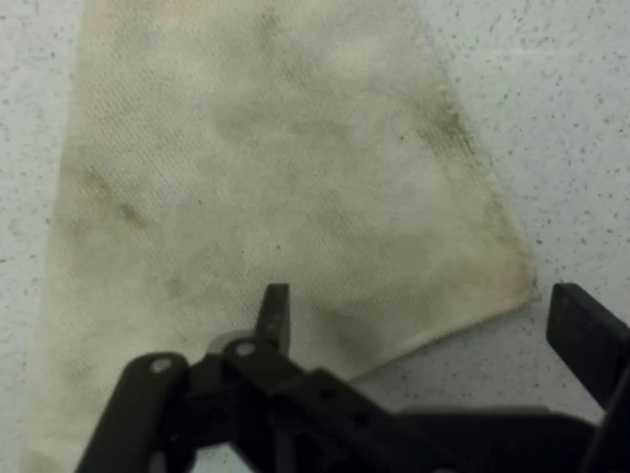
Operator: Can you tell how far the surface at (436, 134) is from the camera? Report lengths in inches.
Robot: It's roughly 7.5 in from the lens.
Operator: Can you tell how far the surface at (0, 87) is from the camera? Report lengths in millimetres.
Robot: 191 mm.
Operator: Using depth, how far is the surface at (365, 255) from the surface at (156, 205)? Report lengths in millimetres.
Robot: The distance is about 90 mm.
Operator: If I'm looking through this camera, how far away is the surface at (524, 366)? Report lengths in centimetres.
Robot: Approximately 22.7 cm.
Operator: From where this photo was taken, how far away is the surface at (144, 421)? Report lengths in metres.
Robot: Roughly 0.091 m.
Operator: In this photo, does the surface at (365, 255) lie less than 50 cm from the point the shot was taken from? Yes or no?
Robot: yes
